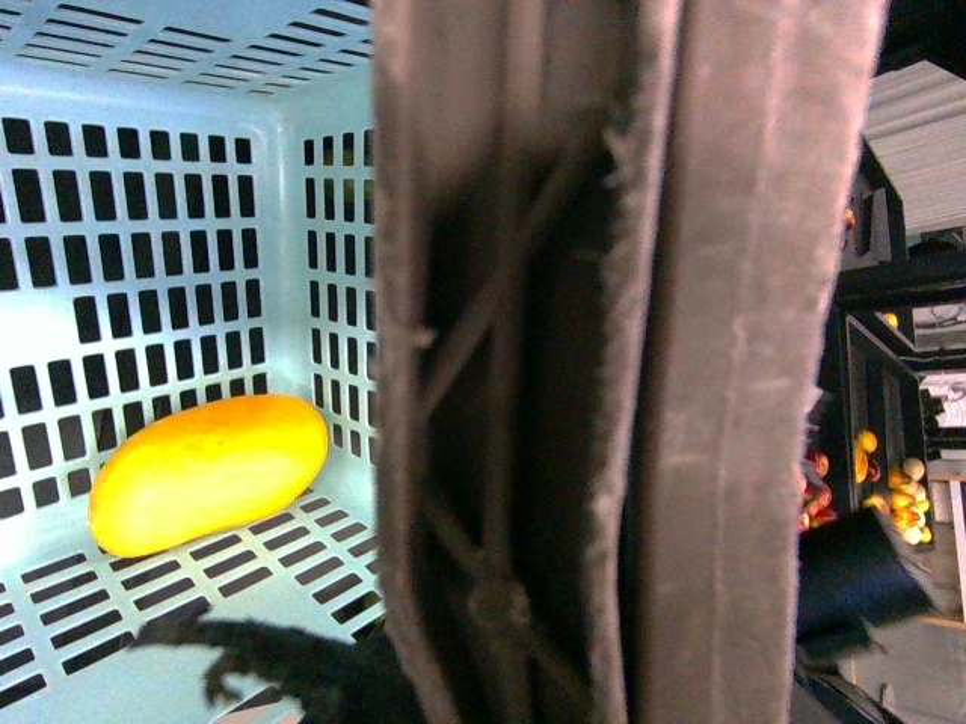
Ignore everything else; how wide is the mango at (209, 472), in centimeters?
Approx. 6.3 cm
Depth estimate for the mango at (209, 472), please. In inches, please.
Approx. 11.3 in
